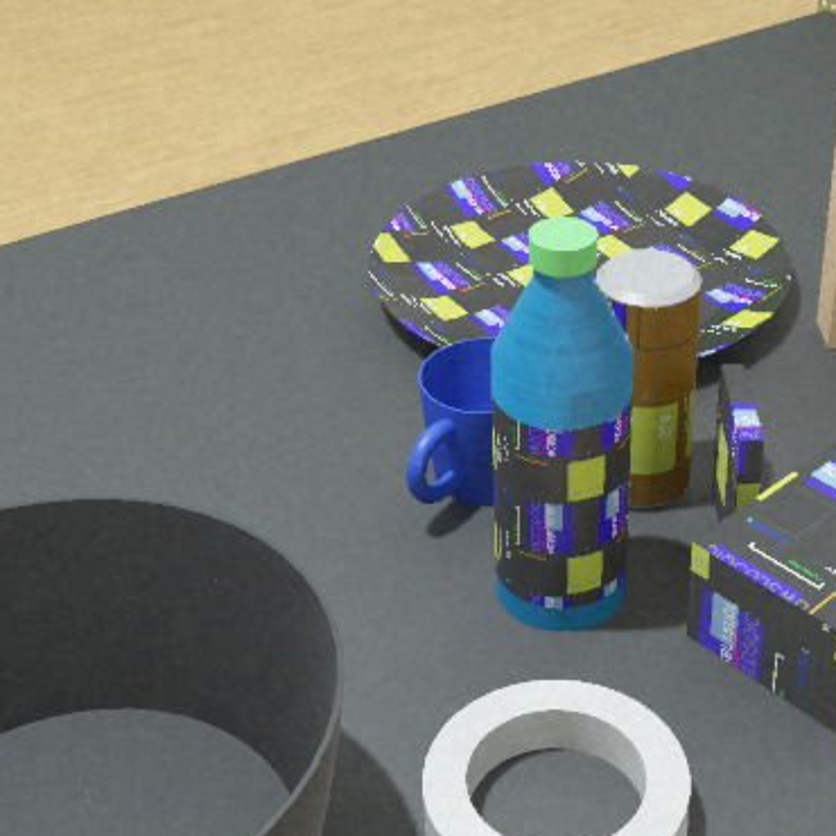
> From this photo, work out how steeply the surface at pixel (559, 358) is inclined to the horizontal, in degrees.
about 64°
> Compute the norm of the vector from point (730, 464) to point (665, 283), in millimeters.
about 96 mm
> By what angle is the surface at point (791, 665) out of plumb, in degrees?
about 0°
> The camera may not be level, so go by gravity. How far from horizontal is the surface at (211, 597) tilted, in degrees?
about 79°
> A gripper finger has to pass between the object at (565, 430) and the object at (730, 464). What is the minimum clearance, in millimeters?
about 54 mm
